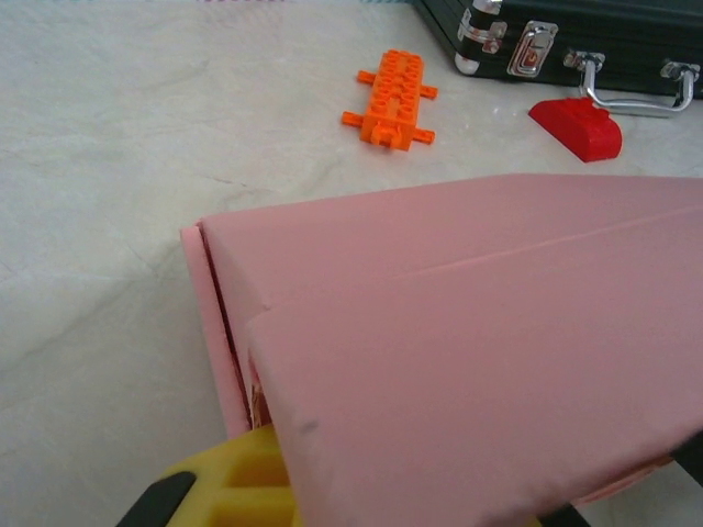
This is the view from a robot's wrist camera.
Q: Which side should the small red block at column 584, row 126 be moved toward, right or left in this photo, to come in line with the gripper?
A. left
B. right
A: A
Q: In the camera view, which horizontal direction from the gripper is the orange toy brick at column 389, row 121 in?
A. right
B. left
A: A
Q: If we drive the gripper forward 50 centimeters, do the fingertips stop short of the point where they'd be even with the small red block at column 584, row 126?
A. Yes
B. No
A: B
